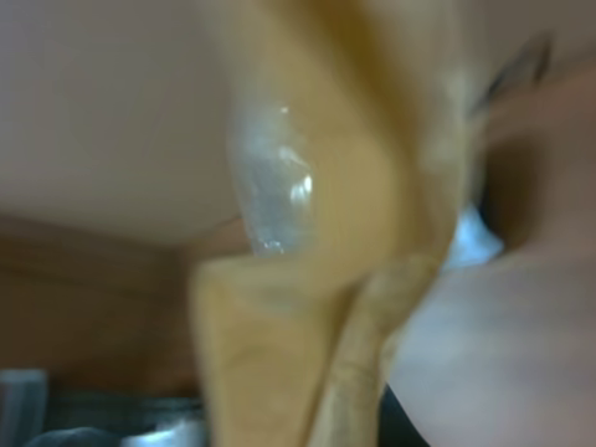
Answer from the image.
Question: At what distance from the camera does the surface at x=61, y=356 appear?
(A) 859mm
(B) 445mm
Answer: A

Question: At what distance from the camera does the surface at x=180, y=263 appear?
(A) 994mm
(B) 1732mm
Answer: A

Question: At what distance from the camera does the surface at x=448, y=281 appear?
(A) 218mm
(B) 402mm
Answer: B

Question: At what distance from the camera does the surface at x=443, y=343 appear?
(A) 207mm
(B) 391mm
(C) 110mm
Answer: B

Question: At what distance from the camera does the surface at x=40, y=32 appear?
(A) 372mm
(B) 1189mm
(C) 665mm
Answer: A

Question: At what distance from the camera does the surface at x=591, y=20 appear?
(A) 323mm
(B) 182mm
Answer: A

